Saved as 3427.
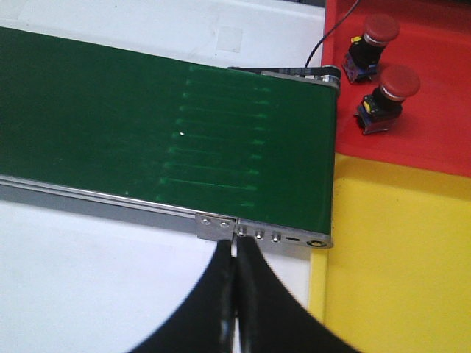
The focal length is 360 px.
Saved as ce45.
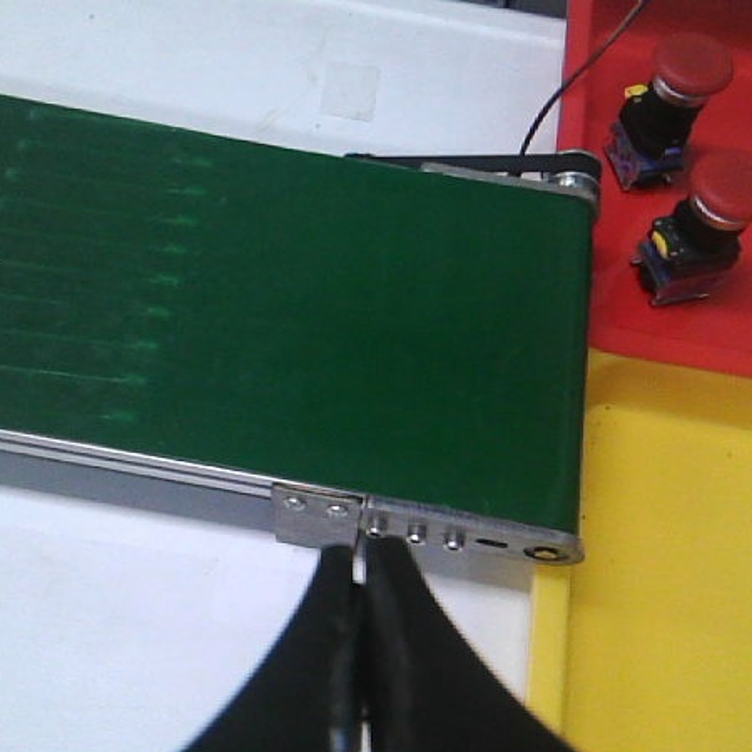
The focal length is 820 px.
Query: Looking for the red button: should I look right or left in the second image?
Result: Right
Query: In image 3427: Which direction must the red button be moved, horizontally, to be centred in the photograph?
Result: Left
